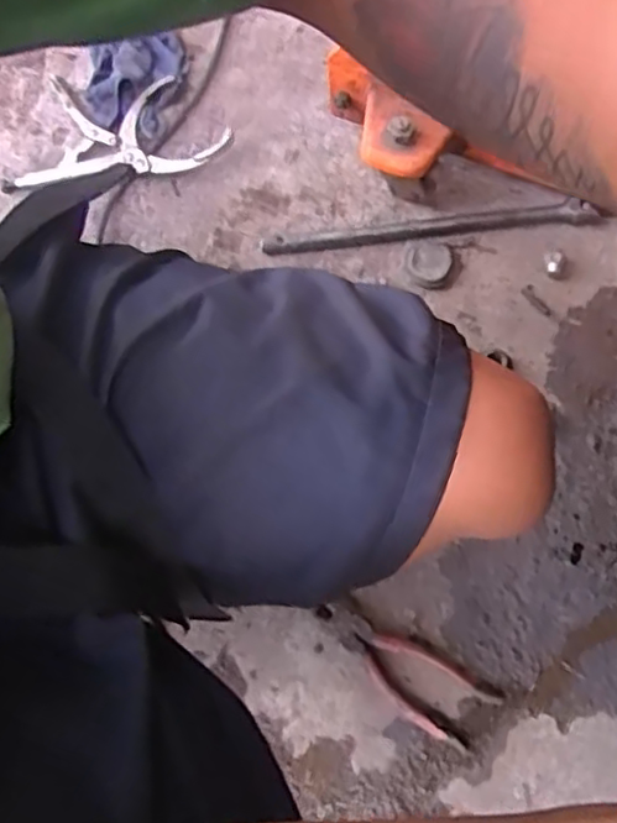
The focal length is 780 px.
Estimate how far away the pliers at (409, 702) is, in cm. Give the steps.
Opposite edges: (345, 607), (486, 701)
True size parallel to the image plane: about 14.8 cm
Apparent size = sqrt((486 - 345)^2 + (701 - 607)^2) = 169 px
Depth = focal length * true size / apparent size = 780 * 14.8 / 169 = 68.3 cm
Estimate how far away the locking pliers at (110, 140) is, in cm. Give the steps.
Opposite edges: (6, 182), (208, 162)
True size parallel to the image plane: about 22.0 cm
Apparent size = sqrt((208 - 6)^2 + (182 - 162)^2) = 203 px
Depth = focal length * true size / apparent size = 780 * 22.0 / 203 = 84.5 cm
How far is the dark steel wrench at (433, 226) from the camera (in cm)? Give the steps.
Opposite edges: (261, 244), (599, 210)
True size parallel to the image plane: about 35.8 cm
Apparent size = sqrt((599 - 261)^2 + (244 - 210)^2) = 340 px
Depth = focal length * true size / apparent size = 780 * 35.8 / 340 = 82.1 cm
